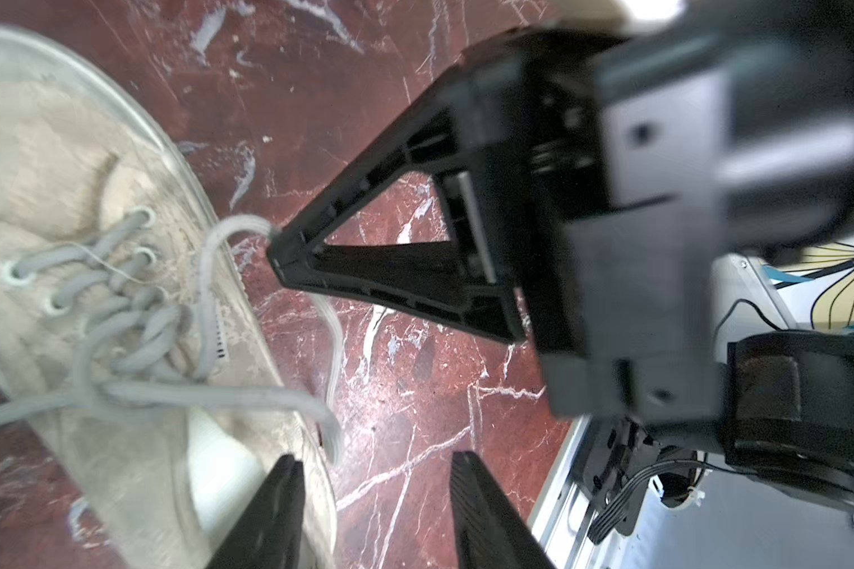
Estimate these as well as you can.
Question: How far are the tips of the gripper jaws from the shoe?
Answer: Roughly 15.9 cm

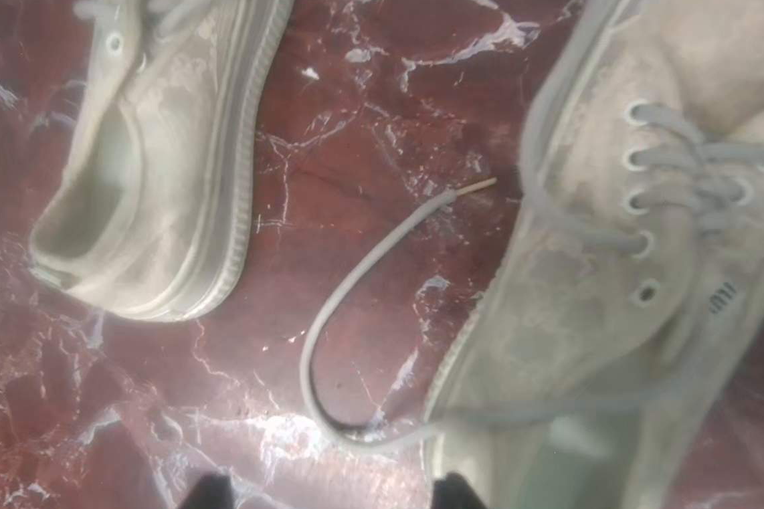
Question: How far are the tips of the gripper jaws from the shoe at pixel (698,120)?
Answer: Roughly 17.5 cm

